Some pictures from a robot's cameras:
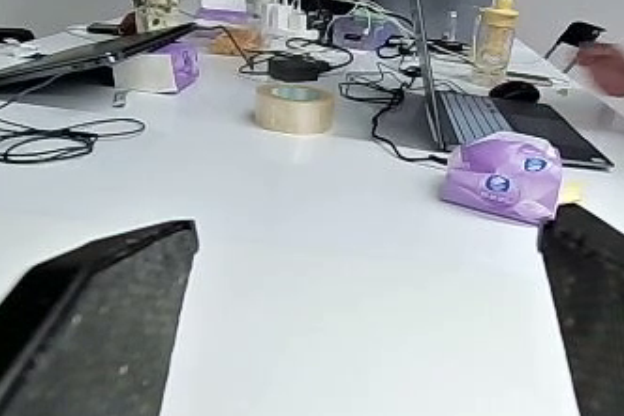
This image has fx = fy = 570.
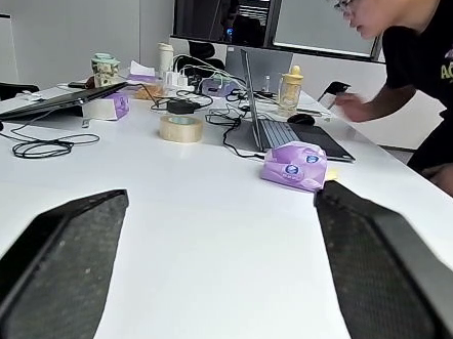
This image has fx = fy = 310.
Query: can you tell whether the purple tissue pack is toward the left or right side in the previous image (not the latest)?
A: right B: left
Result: A
